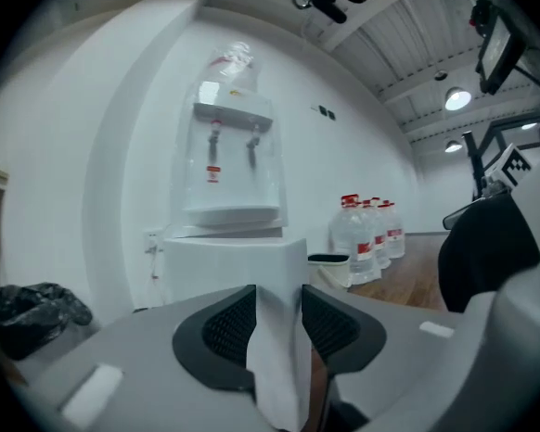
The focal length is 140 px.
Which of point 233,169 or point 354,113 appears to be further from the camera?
point 354,113

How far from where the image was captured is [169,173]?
1.713 feet

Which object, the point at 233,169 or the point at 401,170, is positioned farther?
the point at 401,170

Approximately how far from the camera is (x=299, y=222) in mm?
802

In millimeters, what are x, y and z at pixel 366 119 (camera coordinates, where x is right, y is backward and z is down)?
(1336, -1494, -1389)

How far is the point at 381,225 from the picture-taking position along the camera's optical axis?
2.750 feet

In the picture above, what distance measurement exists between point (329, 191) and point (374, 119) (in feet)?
6.50

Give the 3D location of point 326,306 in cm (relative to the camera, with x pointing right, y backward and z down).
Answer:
(3.1, -6.5, 5.0)

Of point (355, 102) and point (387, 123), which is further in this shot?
point (387, 123)

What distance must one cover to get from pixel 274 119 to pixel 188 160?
0.973 ft

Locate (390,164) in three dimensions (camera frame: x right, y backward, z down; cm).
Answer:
(184.4, -168.1, -82.5)

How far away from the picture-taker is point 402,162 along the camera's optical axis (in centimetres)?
211.7

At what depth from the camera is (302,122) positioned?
2.972ft

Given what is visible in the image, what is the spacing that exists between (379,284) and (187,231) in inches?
36.92

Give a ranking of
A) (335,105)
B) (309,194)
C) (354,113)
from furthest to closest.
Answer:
(354,113) > (335,105) > (309,194)

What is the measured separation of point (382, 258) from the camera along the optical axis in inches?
31.40

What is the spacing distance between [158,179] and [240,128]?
413 mm

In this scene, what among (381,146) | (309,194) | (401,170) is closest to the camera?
(309,194)

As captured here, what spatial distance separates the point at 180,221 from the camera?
26.6cm

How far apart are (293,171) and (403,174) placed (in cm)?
278.7

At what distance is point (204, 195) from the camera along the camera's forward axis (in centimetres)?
32.0

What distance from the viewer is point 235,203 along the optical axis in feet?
1.17

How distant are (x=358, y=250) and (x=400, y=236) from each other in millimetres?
648
